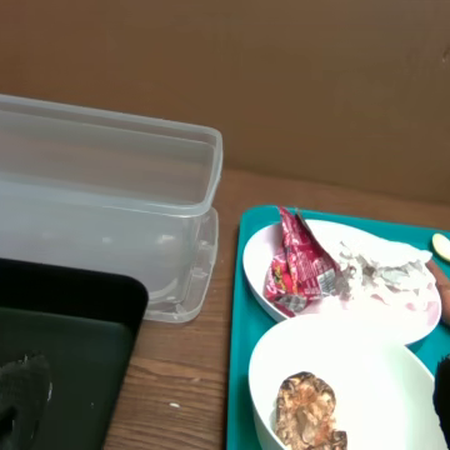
Where does the bowl at (333, 345) sit, left or right, with respect to the gripper? Answer in a sentence.

The bowl at (333, 345) is positioned to the gripper's right.

Along the approach vector, what's the offset from the TCP to the red wrapper at (305, 279)? Report lengths in cm. Answer in a sentence.

For the fingertips to be even with the red wrapper at (305, 279), the arm must advance 23.3 centimeters.

Left/right offset of the red wrapper at (305, 279) with respect to the end effector? Report lengths in cm. Answer in a sentence.

Centering the tool tip on the red wrapper at (305, 279) calls for a sideways translation of 5.5 centimeters to the right.

